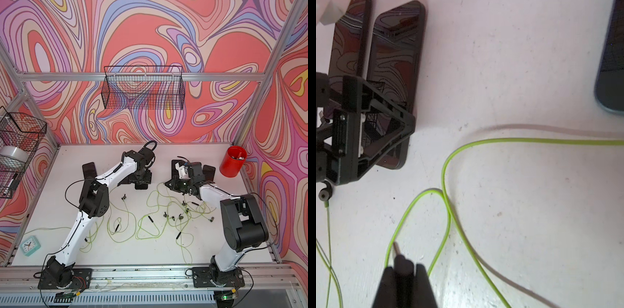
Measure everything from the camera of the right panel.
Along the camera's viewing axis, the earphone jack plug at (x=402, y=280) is 8 cm out.
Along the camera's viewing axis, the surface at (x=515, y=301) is 17 cm out.
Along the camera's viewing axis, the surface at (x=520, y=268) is 17 cm out.
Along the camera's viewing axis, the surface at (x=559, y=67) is 16 cm out.
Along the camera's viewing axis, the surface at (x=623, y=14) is 14 cm out.
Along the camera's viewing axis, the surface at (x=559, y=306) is 16 cm out.
